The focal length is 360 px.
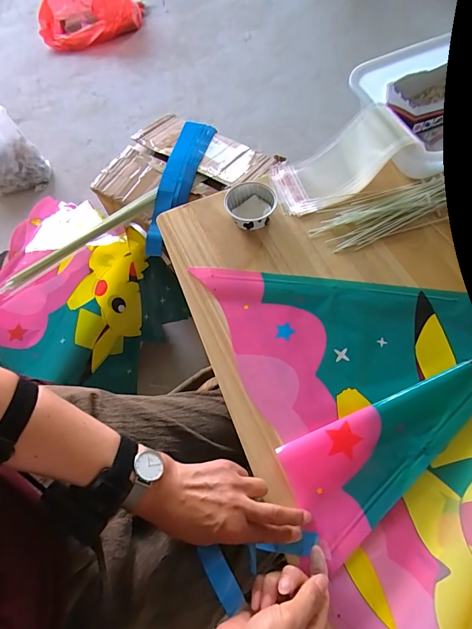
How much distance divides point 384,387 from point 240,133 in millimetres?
1379

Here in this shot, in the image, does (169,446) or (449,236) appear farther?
(449,236)

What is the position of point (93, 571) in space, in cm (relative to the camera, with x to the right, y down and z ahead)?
(-15.4, 27.8, 38.8)

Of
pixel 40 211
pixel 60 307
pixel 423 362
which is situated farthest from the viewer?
pixel 40 211

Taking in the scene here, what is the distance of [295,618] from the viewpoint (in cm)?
31.7

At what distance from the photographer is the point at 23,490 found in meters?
0.36

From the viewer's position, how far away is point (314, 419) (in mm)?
464

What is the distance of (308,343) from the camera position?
1.674 ft

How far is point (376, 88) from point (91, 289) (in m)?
0.73

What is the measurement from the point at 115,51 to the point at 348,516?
2.29 metres

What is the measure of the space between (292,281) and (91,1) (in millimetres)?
2262

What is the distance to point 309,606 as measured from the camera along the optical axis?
1.090 feet

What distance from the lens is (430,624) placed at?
35.8 cm

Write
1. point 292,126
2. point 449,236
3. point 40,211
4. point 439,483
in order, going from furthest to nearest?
1. point 292,126
2. point 40,211
3. point 449,236
4. point 439,483

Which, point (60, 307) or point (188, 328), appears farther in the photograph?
point (188, 328)

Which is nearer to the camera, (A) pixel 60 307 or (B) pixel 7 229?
(A) pixel 60 307

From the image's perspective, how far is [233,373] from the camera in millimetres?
498

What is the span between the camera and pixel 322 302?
53.6 centimetres

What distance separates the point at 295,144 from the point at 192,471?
143.7 centimetres

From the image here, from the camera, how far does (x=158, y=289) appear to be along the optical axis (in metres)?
0.97

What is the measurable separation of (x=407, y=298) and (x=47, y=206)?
100.0cm

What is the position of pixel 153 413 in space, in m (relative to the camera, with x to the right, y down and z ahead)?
(-0.108, 0.130, 0.471)

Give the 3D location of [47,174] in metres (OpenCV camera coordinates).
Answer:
(-0.759, -0.561, 1.441)
